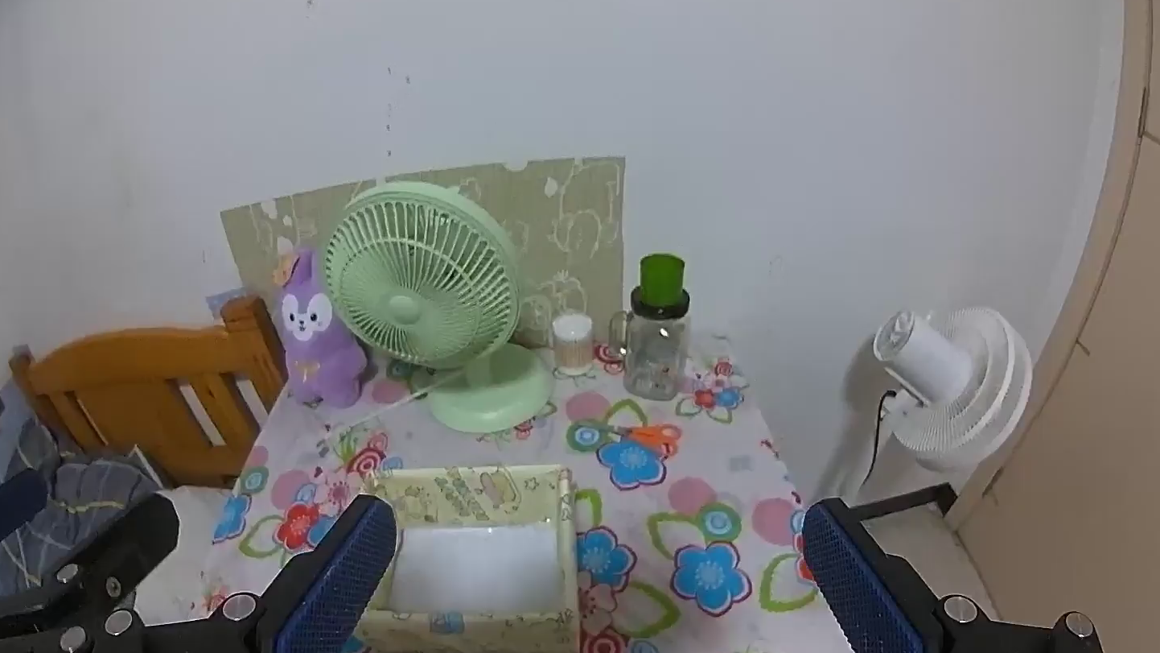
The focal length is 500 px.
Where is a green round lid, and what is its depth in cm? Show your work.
Position in the image: (660, 269)
Endpoints: (661, 307), (662, 254)
Apparent size = √((662 − 661)² + (307 − 254)²) = 53 px
True size ≈ 6.1 cm
Depth = focal length × true size / apparent size = 500 × 6.1 / 53 = 57.5 cm
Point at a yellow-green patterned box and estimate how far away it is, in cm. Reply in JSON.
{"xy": [535, 493], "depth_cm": 44.7}
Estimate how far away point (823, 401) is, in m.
0.907
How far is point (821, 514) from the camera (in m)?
0.098
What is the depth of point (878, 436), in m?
0.754
